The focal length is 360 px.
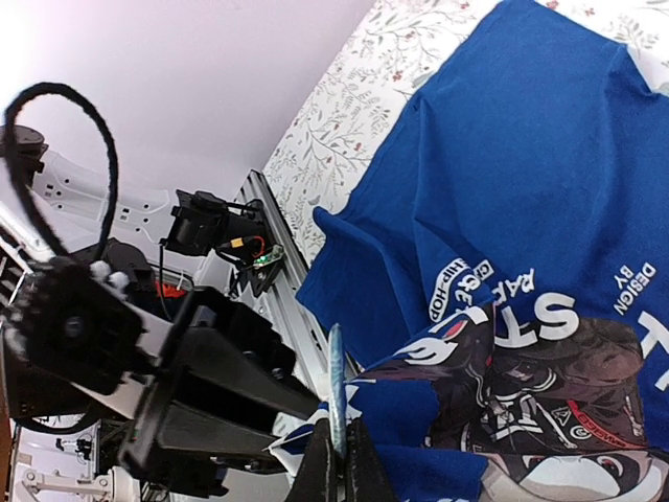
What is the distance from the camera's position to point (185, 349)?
140 mm

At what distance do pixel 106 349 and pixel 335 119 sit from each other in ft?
1.494

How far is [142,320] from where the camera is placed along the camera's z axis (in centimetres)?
11.9

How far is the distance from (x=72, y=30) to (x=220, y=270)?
1.782 ft

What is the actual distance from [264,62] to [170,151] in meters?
0.251

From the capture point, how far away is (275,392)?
0.125 meters

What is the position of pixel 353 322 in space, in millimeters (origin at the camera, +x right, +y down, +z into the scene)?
(16, 67, 321)

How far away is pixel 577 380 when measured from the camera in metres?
0.157

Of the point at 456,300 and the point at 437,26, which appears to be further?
the point at 437,26

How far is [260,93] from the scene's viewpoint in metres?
0.625

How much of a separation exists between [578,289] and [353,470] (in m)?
0.176

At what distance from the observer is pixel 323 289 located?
1.222 feet

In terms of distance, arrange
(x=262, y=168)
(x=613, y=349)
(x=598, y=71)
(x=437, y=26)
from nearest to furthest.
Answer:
(x=613, y=349) < (x=598, y=71) < (x=437, y=26) < (x=262, y=168)

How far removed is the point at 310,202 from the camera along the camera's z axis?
46.3 centimetres

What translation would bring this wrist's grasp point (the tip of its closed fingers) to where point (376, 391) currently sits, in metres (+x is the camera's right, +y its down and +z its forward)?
(0.013, 0.000, 0.030)

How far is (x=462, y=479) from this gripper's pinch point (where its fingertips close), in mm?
47

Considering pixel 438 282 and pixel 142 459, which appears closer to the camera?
pixel 142 459

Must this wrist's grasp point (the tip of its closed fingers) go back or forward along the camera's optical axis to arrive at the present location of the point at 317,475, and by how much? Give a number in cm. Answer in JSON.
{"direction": "back", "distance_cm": 2.9}

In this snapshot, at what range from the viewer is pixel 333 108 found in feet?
1.659

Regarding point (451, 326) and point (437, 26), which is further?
point (437, 26)

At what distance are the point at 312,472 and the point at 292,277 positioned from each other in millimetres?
376

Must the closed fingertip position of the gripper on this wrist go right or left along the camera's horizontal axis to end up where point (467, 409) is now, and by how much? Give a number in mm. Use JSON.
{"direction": "right", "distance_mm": 68}

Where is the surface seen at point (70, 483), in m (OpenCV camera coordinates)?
(-0.637, 0.560, 0.556)

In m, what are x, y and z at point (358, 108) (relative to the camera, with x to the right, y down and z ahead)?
(0.029, -0.189, 0.453)

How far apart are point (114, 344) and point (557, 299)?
0.225 metres

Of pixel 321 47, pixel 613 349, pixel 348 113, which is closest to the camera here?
pixel 613 349

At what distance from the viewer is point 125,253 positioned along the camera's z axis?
24.0 cm
